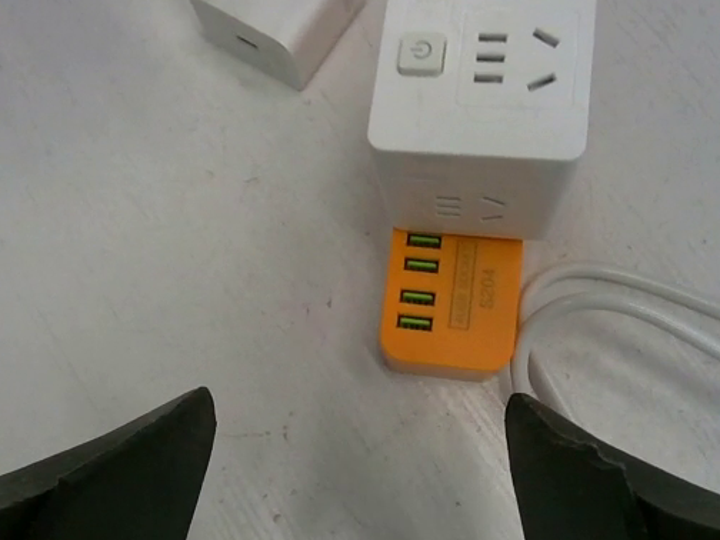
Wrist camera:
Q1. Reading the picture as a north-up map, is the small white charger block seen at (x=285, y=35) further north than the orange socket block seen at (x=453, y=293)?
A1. yes

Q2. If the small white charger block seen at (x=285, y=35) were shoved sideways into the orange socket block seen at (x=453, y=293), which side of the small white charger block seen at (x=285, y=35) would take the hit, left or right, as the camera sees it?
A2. right

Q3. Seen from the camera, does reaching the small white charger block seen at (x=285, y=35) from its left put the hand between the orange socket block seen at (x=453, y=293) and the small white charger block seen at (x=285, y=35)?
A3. no

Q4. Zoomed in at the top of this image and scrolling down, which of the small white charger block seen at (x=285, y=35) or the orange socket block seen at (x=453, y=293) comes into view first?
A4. the small white charger block

